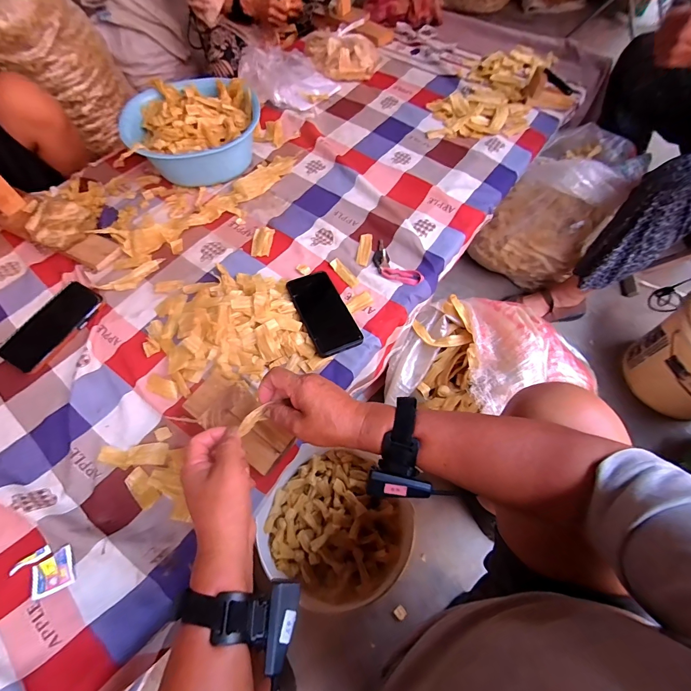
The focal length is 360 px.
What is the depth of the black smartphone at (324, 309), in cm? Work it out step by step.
Opposite edges: (307, 275), (343, 351)
Real size across the view ≈ 14.2 cm
Size in pixels = √((343 - 307)² + (351 - 275)²) = 84 px
Depth = focal length × real size / size in pixels = 360 × 14.2 / 84 = 60.9 cm
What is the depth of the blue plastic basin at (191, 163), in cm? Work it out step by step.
Opposite edges: (118, 121), (259, 121)
Real size across the view ≈ 30.3 cm
Size in pixels = 259 - 118 = 141 px
Depth = focal length × real size / size in pixels = 360 × 30.3 / 141 = 77.4 cm
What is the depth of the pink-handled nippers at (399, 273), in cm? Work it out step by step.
Opposite edges: (377, 244), (422, 281)
Real size across the view ≈ 10.5 cm
Size in pixels = √((422 - 377)² + (281 - 244)²) = 58 px
Depth = focal length × real size / size in pixels = 360 × 10.5 / 58 = 65.2 cm
